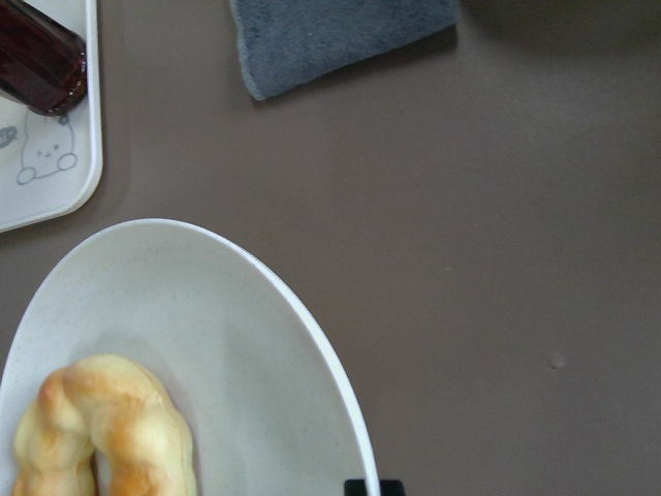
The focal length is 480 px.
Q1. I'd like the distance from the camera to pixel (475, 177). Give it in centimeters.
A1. about 23.7 centimeters

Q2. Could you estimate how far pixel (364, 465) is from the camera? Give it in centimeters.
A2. about 13.9 centimeters

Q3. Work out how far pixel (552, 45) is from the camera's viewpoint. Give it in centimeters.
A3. about 23.3 centimeters

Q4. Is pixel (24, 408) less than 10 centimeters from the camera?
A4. no

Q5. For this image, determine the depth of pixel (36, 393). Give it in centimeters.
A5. about 22.3 centimeters

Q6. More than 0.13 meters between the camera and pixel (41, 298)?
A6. yes

